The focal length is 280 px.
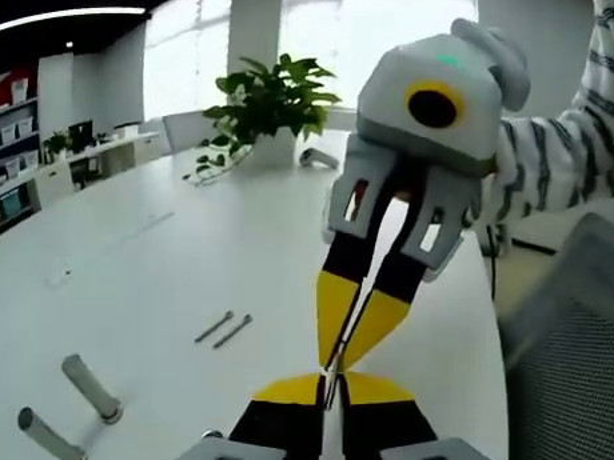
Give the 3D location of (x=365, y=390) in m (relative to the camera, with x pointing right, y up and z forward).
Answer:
(0.020, -0.056, 0.086)

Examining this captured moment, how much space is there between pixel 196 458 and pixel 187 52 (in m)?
3.95

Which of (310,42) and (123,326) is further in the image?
(310,42)

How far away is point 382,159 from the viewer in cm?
15.2

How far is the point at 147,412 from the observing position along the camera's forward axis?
0.16 metres

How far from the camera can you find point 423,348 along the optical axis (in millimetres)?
231

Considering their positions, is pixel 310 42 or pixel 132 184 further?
pixel 310 42

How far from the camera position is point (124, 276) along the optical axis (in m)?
0.33

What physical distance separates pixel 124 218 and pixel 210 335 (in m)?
0.42

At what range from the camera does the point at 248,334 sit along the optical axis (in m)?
0.25

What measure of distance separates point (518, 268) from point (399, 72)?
2.00 m

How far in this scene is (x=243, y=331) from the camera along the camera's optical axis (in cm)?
25.6

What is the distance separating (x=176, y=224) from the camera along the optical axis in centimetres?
48.1

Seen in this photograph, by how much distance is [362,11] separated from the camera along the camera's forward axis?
1892 mm

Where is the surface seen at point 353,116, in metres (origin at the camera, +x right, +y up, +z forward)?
(0.387, 0.994, 2.295)

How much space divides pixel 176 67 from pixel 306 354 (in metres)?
3.99

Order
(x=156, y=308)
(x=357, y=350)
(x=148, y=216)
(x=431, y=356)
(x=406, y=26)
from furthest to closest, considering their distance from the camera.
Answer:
(x=406, y=26), (x=148, y=216), (x=156, y=308), (x=431, y=356), (x=357, y=350)

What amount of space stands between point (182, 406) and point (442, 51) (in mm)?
283

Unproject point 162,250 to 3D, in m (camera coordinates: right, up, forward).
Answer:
(-0.226, -0.028, 0.396)

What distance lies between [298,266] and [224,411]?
8.41 inches

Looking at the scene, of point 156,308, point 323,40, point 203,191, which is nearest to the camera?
point 156,308

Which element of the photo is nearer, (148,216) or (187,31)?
(148,216)

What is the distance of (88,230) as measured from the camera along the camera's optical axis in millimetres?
470
